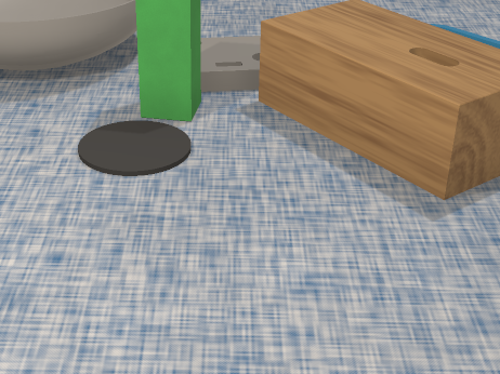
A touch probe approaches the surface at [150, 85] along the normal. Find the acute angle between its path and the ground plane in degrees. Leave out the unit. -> 0
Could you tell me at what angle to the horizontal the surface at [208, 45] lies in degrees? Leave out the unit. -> 0
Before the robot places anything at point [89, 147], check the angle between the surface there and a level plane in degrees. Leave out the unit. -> 0
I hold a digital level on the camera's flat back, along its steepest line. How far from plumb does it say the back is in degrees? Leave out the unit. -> 30
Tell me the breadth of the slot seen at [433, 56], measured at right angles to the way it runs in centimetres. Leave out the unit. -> 1.7
